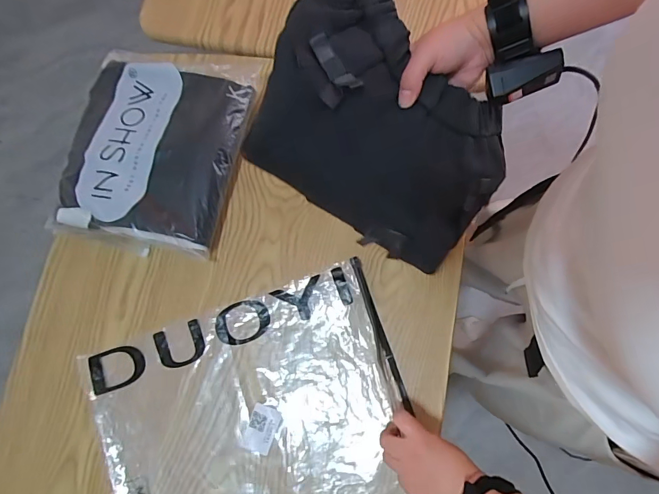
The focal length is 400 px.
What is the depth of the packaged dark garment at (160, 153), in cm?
58.3
